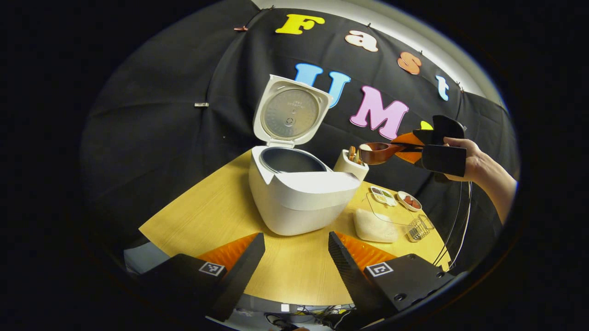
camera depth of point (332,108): 75 centimeters
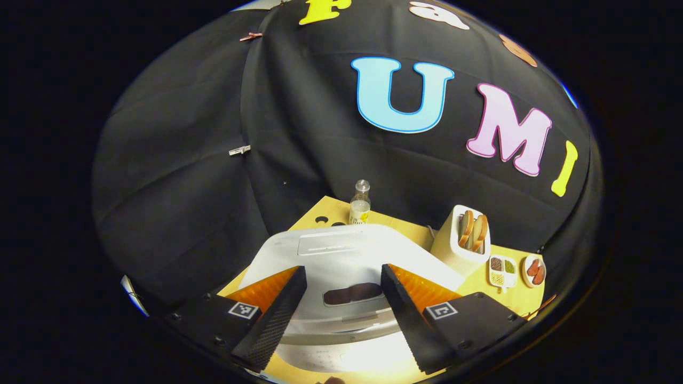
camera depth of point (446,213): 56 centimeters
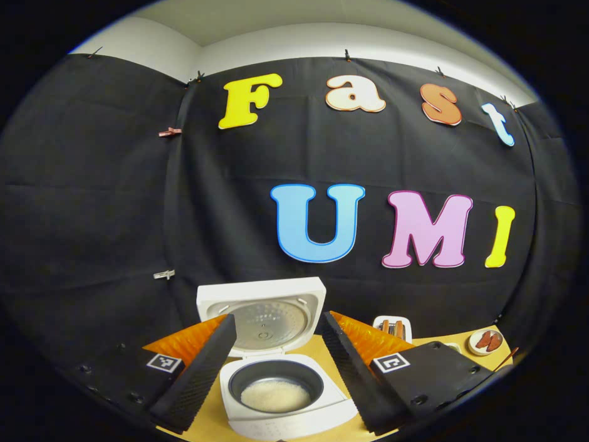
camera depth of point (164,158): 73 centimeters
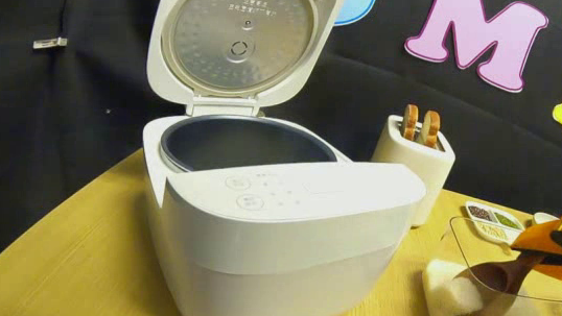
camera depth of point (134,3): 72 centimeters
